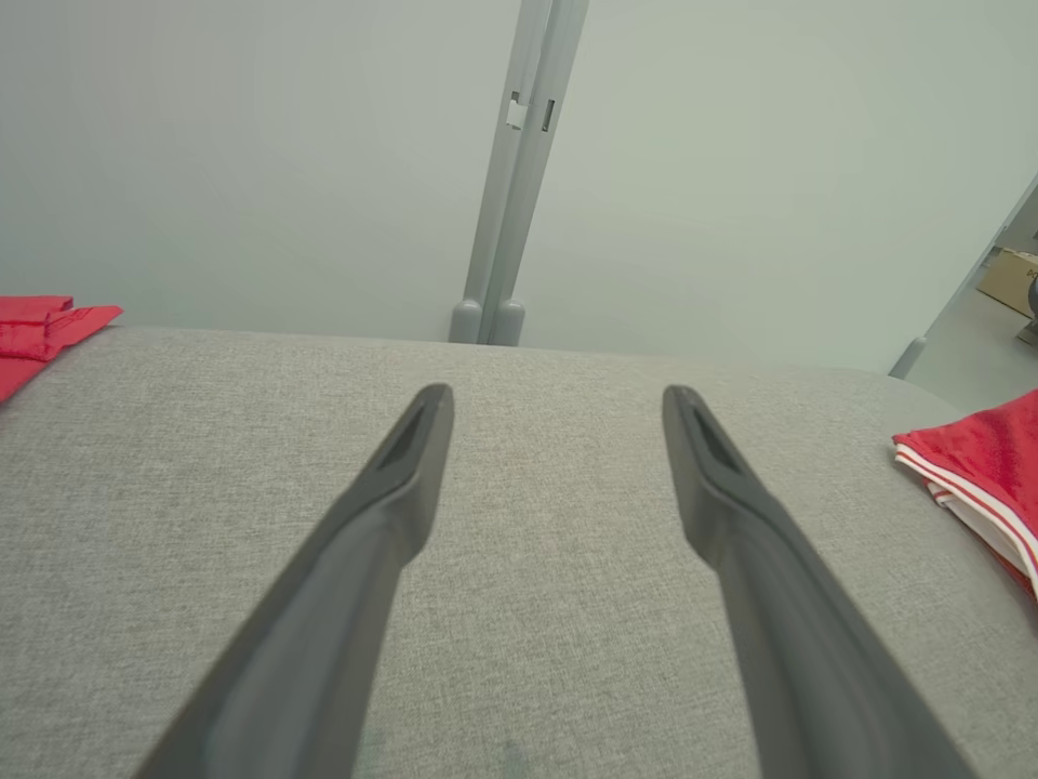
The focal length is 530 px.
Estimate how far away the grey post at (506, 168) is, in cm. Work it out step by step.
Real span ≈ 6.9 cm
Edge pixels: (487, 164), (543, 176)
Span in pixels = √((543 − 487)² + (176 − 164)²) = 57 px
Depth = focal length × real span / span in pixels = 530 × 6.9 / 57 = 64.2 cm
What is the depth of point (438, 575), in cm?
20.6
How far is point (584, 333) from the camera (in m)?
0.791
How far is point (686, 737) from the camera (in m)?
0.180
